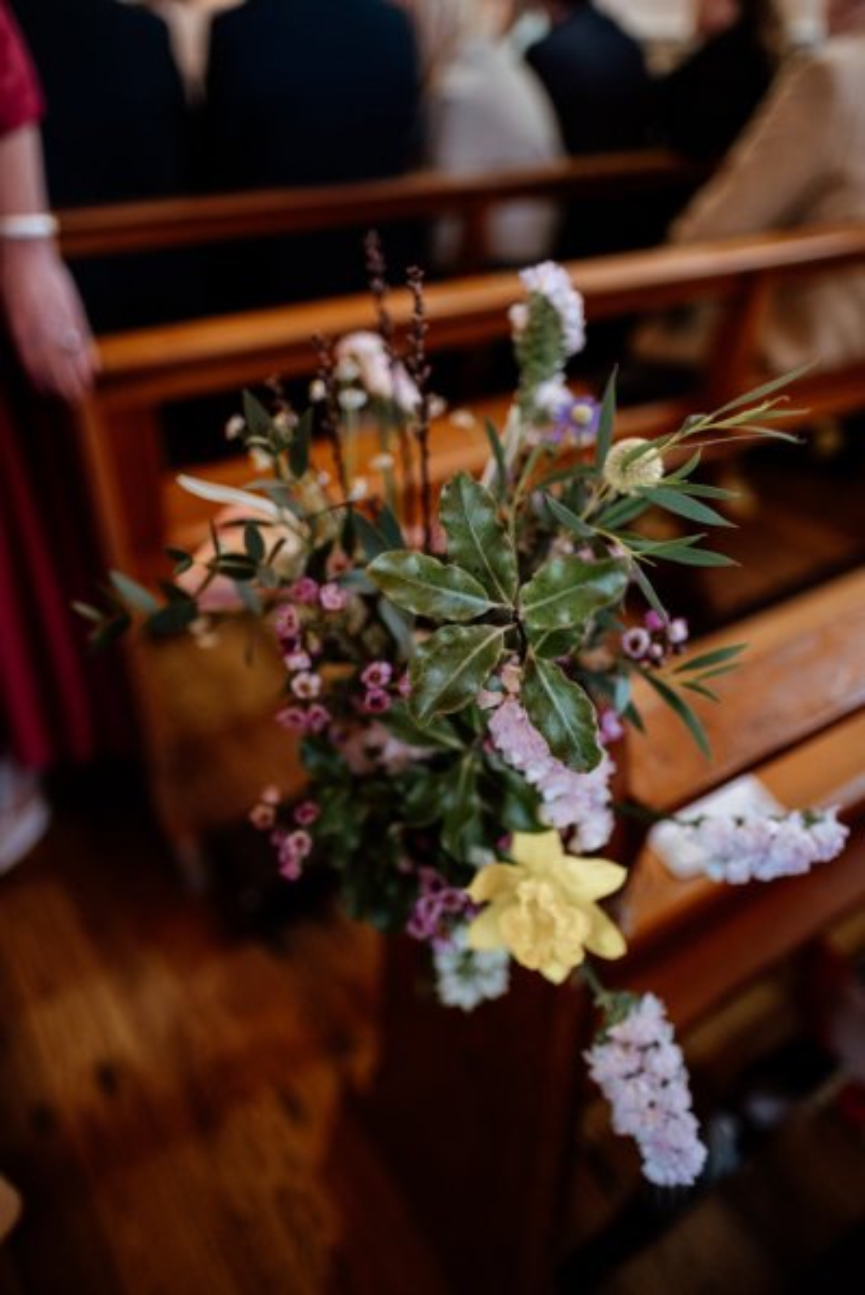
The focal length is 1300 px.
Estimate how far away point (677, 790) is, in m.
0.681
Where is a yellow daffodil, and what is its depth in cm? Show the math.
Pixel: (546, 906)
Opposite edges: (470, 887), (619, 930)
Span in pixels = sqrt((619 - 470)**2 + (930 - 887)**2) = 155 px
True span ~ 7.3 cm
Distance = focal length * true span / span in pixels = 1300 * 7.3 / 155 = 61.2 cm
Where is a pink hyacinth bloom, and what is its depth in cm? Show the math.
Pixel: (649, 1092)
Opposite edges: (630, 1008), (680, 1185)
Span in pixels = sqrt((680 - 630)**2 + (1185 - 1008)**2) = 184 px
True span ~ 8.5 cm
Distance = focal length * true span / span in pixels = 1300 * 8.5 / 184 = 60.1 cm
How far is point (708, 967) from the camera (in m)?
0.787
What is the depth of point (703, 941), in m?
0.795
